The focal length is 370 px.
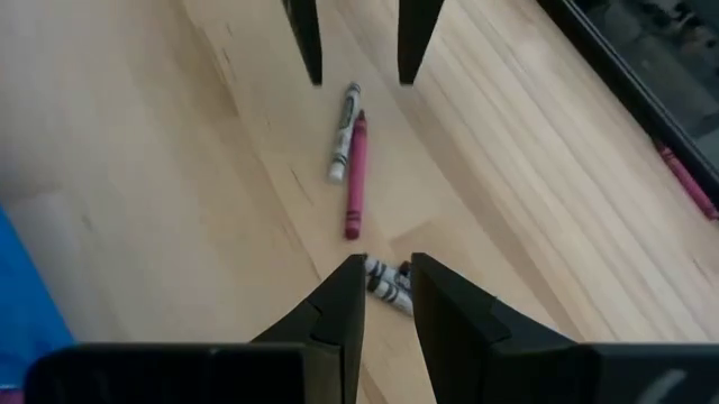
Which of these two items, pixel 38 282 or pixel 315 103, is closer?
pixel 38 282

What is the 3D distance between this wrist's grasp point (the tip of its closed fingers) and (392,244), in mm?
103

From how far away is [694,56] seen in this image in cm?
253.4

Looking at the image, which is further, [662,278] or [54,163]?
[662,278]

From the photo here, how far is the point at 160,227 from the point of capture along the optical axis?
0.17 metres

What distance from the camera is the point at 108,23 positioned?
21.2 centimetres

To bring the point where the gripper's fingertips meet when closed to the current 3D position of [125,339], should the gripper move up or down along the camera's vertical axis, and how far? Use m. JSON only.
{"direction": "down", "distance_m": 0.037}

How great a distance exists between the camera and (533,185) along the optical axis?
0.28 m

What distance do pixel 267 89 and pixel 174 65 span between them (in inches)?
2.15

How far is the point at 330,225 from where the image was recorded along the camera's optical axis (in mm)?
203

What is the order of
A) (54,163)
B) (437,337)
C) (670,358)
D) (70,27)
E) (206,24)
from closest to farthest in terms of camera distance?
1. (670,358)
2. (437,337)
3. (54,163)
4. (70,27)
5. (206,24)

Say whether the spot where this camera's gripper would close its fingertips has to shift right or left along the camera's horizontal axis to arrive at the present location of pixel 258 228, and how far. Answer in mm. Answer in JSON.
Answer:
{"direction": "left", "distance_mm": 61}

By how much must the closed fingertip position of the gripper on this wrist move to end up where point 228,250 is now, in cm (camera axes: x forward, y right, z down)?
(6.9, -7.3, 0.4)

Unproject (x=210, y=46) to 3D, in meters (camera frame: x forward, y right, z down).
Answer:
(0.230, -0.093, -0.100)

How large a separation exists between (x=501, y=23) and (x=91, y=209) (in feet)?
1.27

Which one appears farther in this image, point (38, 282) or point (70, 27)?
point (70, 27)

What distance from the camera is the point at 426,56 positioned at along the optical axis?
30.3cm

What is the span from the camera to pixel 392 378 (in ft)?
0.58

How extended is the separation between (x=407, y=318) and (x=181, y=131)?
15.8 centimetres

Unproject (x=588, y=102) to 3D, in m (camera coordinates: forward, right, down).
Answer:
(0.361, 0.230, -0.102)

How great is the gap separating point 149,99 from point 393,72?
16.9 centimetres

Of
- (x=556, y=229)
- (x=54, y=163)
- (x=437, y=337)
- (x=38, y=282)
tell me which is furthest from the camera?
(x=556, y=229)

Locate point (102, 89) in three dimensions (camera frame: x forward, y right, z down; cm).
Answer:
(19.3, -13.6, -6.2)

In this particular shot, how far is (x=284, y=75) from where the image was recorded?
0.24 metres

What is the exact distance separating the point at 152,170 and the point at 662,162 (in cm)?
44.5

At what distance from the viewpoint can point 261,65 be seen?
0.24 meters

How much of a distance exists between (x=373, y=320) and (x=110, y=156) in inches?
6.08
